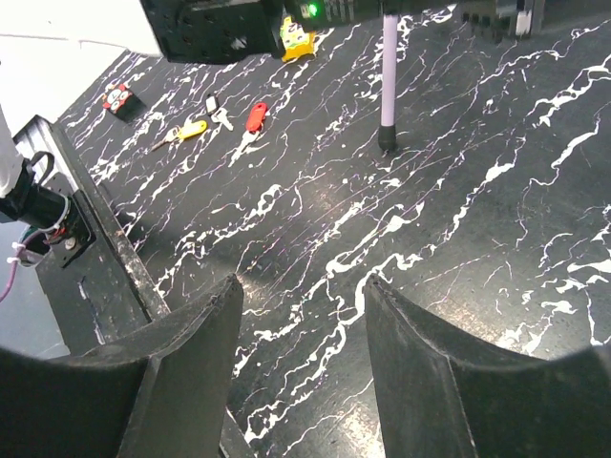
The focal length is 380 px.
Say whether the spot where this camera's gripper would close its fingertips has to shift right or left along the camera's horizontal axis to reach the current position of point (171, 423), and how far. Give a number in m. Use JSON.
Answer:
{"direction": "left", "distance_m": 0.025}

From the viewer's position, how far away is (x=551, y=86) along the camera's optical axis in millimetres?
376

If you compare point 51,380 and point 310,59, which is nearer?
point 51,380

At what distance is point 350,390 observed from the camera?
1.114ft

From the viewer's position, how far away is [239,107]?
0.545 metres

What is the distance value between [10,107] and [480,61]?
2.788 ft

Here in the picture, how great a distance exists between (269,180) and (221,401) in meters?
0.375

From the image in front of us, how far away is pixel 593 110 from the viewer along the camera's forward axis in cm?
35.1

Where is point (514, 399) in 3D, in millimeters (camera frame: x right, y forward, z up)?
(27, 48, -21)

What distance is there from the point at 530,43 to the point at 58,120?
811 millimetres

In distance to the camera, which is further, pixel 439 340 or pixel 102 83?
pixel 102 83

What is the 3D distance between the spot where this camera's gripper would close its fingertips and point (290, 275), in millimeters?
260

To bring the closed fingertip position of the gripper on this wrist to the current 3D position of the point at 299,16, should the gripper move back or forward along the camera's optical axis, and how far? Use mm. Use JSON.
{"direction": "forward", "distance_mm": 64}

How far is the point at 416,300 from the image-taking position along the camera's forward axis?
13.69 inches

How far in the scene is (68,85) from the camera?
76.1cm

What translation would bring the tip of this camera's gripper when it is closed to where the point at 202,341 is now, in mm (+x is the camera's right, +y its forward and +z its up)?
(-24, -57, -7)

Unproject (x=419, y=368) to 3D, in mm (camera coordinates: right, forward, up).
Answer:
(23, 77, -28)

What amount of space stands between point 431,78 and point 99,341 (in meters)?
0.523

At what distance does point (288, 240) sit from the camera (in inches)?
16.75

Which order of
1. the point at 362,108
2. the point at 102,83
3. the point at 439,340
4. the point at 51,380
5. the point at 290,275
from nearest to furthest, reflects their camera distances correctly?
the point at 51,380 → the point at 439,340 → the point at 290,275 → the point at 362,108 → the point at 102,83

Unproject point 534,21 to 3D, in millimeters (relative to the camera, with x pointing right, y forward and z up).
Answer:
(121, 195, 112)

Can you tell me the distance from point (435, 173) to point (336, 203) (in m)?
0.110

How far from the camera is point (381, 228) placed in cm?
38.8

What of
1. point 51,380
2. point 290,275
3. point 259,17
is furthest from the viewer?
point 290,275

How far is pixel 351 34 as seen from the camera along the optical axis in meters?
0.514

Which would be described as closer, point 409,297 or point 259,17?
point 259,17

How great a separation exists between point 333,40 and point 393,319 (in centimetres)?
51.5
